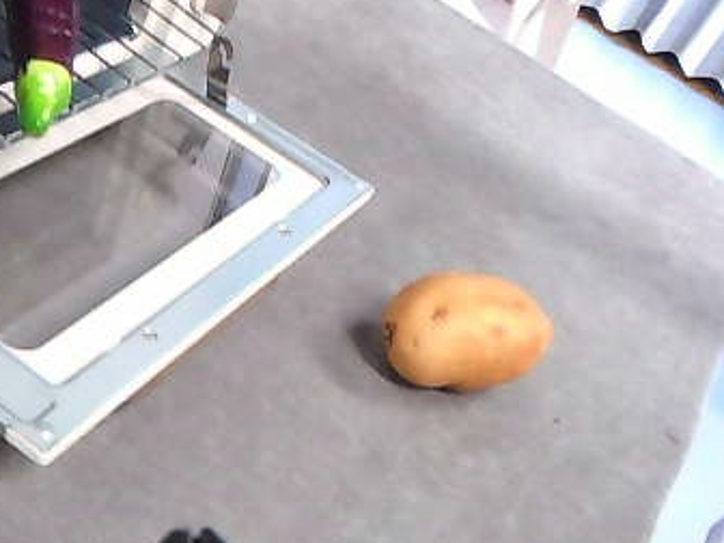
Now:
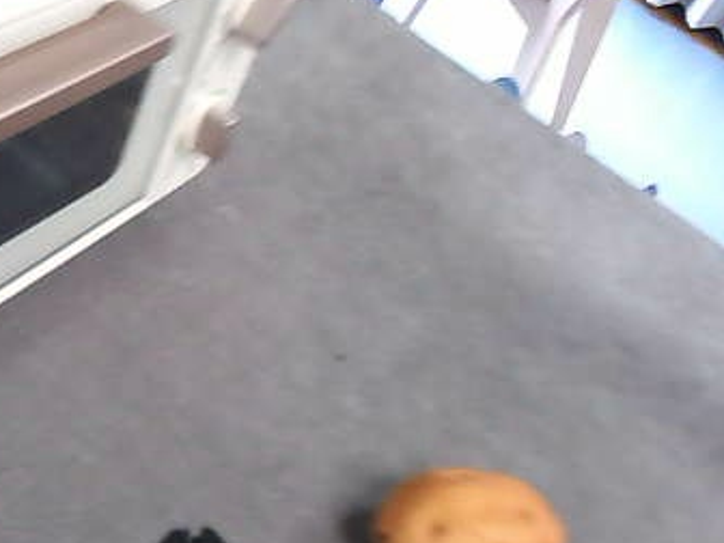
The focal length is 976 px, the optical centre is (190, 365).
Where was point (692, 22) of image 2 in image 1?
[649, 47]
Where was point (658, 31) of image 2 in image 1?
[617, 53]
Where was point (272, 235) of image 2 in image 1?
[276, 110]
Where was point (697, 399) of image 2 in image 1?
[665, 265]
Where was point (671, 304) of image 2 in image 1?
[638, 193]
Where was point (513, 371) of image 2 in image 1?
[499, 231]
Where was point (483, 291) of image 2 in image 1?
[469, 169]
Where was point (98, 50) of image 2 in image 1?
out of view
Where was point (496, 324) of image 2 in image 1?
[481, 194]
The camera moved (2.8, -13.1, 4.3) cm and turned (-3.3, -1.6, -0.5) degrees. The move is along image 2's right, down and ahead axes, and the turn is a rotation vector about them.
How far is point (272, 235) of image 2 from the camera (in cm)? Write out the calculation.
In image 1: (276, 110)
Lens distortion: small
Without the rotation = (276, 110) rotated by (3.3, 1.6, 0.5) degrees = (308, 49)
Shift in y = 49 − 235 = -186 px
Pixels from centre = 49 − 365 = -316 px
Depth = (focal length × move down − pixels from centre × move ahead) / shift = (976 × (-13.1) − (-316) × 4.3) / (-186) = (-12785.6 − (-1358.8)) / (-186) = -11426.8 / (-186) = 61.4 cm
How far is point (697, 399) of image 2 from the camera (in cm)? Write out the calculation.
In image 1: (665, 265)
Lens distortion: small
Without the rotation = (665, 265) rotated by (3.3, 1.6, 0.5) degrees = (704, 210)
Shift in y = 210 − 399 = -189 px
Pixels from centre = 210 − 365 = -155 px
Depth = (focal length × move down − pixels from centre × move ahead) / shift = (976 × (-13.1) − (-155) × 4.3) / (-189) = (-12785.6 − (-666.5)) / (-189) = -12119.1 / (-189) = 64.1 cm
